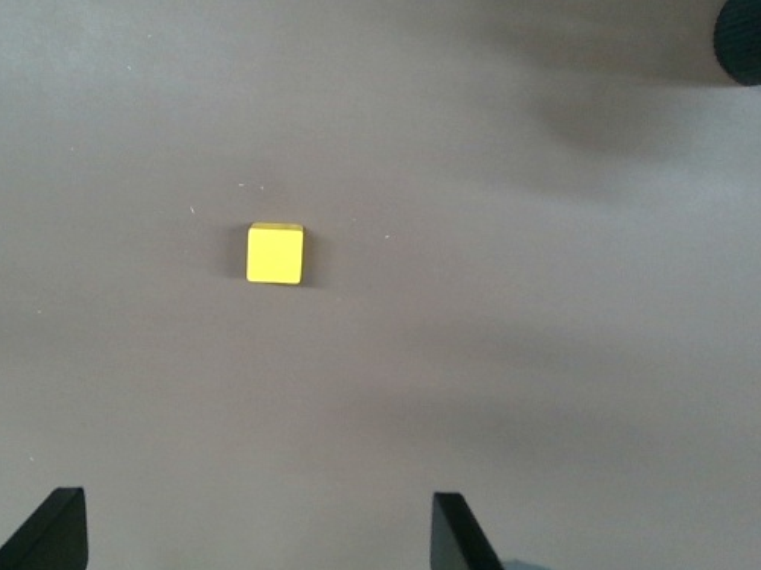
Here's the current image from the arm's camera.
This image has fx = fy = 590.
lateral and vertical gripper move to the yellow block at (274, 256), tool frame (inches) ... left: 0.5, then up: 1.9
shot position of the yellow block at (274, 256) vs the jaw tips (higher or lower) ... higher
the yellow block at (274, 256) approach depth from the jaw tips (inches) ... 15.0
